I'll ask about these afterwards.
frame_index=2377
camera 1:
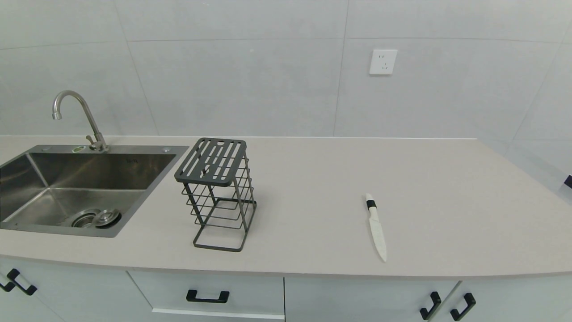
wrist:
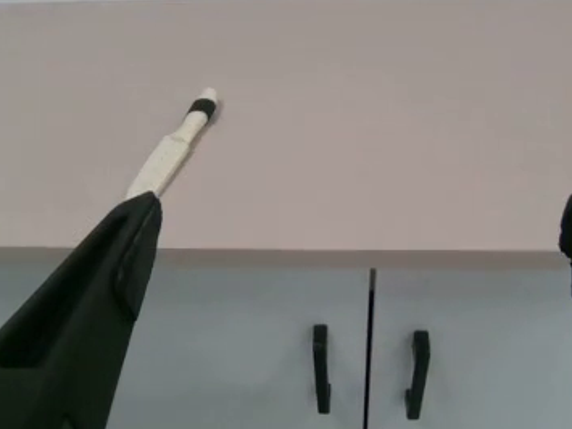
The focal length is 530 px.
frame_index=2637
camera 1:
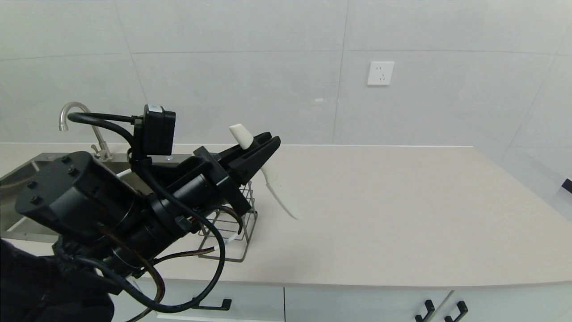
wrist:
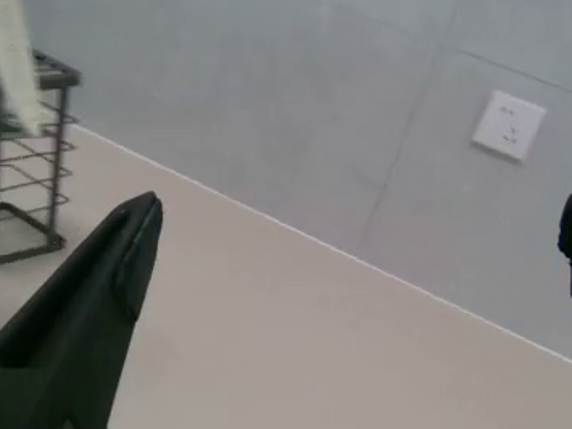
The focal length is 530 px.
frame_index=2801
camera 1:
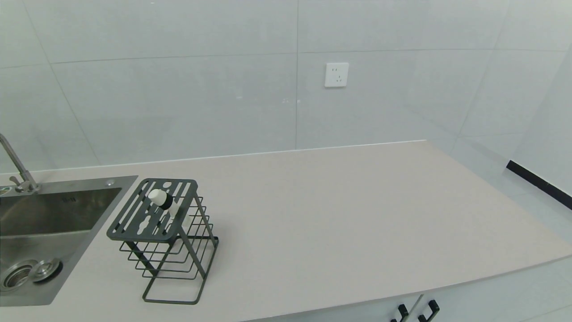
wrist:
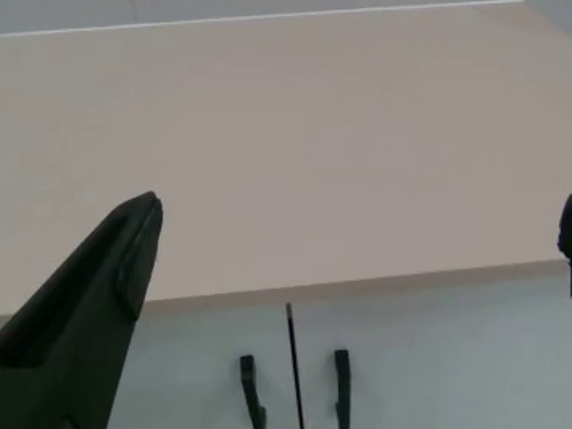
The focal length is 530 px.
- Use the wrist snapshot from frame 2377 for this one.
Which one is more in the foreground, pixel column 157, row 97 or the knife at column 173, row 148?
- the knife at column 173, row 148
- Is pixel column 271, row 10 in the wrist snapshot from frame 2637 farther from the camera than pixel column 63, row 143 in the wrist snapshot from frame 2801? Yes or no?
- yes
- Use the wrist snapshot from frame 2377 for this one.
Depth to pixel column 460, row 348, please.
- 43.0 cm
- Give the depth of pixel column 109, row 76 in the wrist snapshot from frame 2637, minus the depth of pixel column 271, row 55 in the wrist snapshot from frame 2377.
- 56.2 cm
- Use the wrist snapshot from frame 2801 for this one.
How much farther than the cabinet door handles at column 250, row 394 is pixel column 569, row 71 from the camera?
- 13.4 cm
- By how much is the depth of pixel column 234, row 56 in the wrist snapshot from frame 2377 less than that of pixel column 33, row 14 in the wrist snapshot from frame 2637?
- 60.5 cm
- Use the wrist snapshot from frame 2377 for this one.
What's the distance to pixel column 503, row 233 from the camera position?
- 36.2 cm
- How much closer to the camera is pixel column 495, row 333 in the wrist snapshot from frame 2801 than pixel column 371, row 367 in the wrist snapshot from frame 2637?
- 16.9 cm
